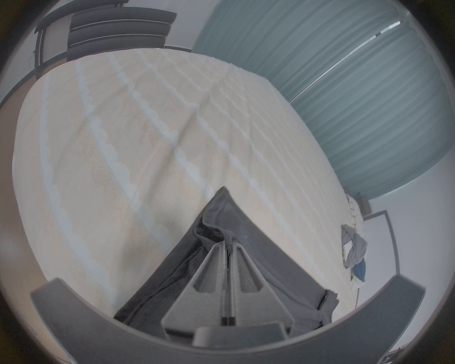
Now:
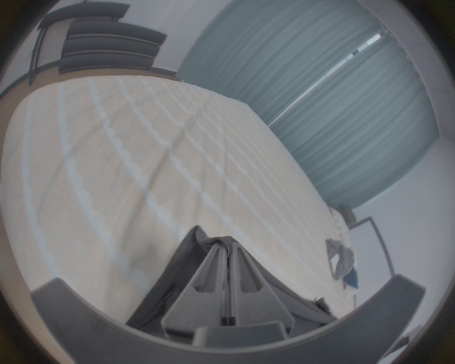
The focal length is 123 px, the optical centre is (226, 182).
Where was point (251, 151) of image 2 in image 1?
[274, 123]
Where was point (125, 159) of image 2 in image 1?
[152, 117]
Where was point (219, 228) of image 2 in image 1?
[246, 191]
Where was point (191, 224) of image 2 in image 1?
[218, 183]
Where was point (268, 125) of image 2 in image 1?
[289, 102]
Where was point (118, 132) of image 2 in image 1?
[143, 94]
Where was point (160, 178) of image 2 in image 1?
[188, 136]
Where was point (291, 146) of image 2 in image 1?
[312, 126]
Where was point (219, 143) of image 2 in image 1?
[243, 111]
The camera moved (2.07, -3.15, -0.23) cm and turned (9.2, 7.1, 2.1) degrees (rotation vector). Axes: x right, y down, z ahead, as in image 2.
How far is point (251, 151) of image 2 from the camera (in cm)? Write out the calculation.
Match in image 1: (274, 123)
Lens distortion: too large to triangulate
Depth by eye ≈ 44.2 cm
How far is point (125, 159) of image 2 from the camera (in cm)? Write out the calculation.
Match in image 1: (152, 117)
Lens distortion: too large to triangulate
Depth by eye ≈ 14.8 cm
